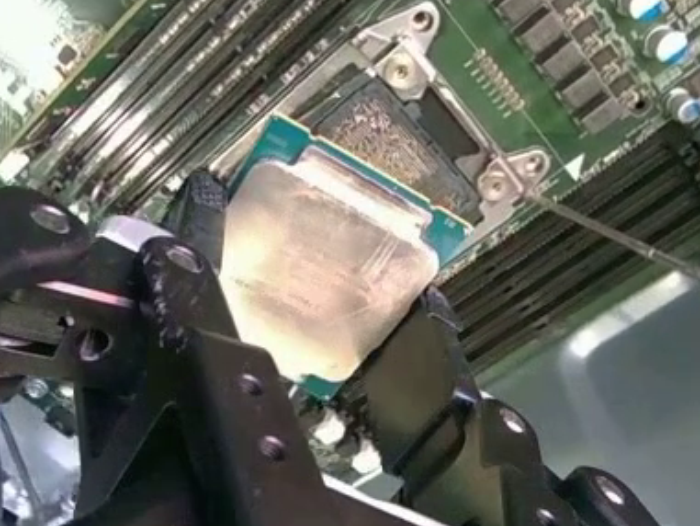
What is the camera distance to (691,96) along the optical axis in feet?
0.72

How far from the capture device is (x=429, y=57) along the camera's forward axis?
20.9cm

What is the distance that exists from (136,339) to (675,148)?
182 millimetres

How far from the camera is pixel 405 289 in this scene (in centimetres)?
14.7

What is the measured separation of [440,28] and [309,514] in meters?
0.16

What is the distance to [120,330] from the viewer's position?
0.10 meters

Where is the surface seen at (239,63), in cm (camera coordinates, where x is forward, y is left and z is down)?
(20.3, 3.1, -5.5)

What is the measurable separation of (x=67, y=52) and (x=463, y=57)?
110 millimetres

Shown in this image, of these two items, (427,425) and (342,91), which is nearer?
(427,425)

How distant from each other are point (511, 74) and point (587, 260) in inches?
2.69

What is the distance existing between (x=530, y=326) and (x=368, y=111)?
0.10 metres

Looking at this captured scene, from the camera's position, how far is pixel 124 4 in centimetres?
19.4

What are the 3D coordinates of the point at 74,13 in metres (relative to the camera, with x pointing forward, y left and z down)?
(0.194, 0.074, -0.067)

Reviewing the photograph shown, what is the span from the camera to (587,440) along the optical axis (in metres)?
0.23

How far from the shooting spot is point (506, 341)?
259mm

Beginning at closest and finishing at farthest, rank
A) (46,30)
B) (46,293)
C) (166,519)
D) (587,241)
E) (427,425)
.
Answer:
(166,519)
(46,293)
(427,425)
(46,30)
(587,241)

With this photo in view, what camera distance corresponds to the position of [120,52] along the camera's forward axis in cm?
19.6

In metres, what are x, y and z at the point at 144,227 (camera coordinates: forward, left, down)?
(0.122, 0.035, -0.006)

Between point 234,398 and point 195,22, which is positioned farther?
point 195,22

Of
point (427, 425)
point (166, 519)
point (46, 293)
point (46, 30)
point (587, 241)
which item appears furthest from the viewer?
point (587, 241)

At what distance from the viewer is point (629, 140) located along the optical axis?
228 mm

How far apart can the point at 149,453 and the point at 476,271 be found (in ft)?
0.56

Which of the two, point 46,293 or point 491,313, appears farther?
point 491,313
